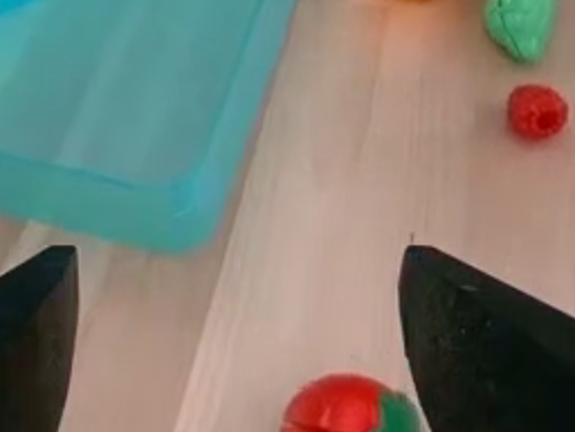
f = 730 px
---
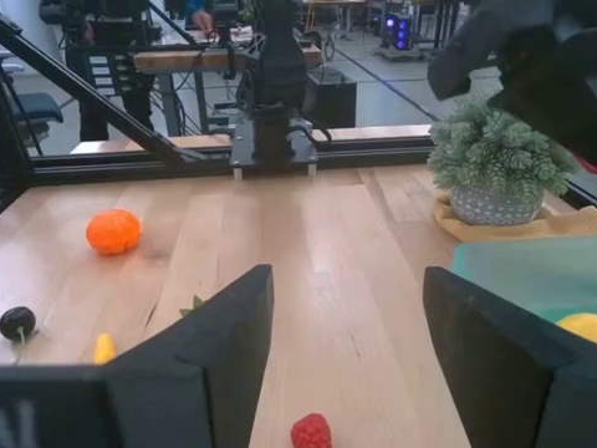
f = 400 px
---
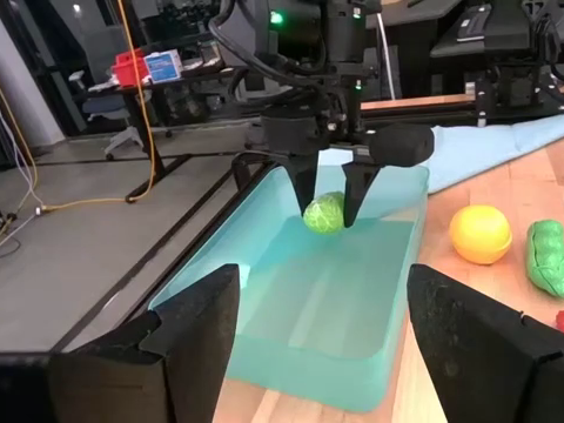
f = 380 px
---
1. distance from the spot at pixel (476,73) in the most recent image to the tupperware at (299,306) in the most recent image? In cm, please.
77.9
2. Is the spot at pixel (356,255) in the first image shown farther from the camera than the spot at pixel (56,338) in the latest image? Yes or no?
No.
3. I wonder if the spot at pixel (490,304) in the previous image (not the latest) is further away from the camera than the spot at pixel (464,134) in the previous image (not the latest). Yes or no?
No.
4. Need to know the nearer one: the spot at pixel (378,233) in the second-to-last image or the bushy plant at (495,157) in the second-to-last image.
bushy plant at (495,157) in the second-to-last image
